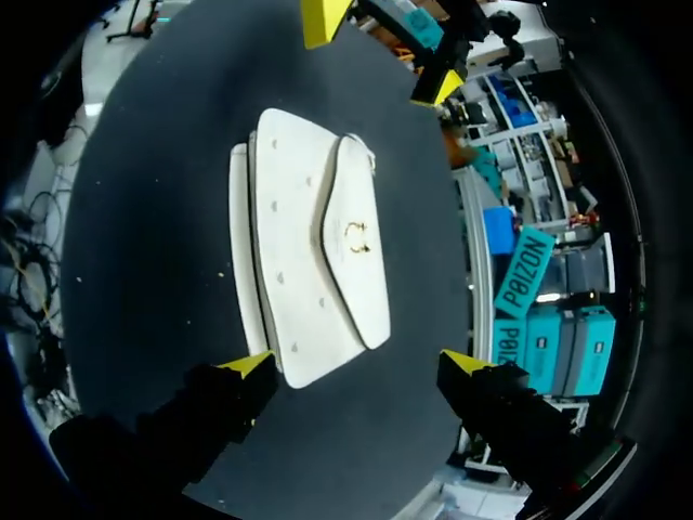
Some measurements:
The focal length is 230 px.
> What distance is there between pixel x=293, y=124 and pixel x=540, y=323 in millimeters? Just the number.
1003
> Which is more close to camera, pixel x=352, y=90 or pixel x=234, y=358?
pixel x=234, y=358
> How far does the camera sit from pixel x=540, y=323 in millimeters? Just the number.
685
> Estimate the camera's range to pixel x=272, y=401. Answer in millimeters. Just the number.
171
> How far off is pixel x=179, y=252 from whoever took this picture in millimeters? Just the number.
131
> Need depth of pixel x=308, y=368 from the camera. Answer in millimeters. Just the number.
144
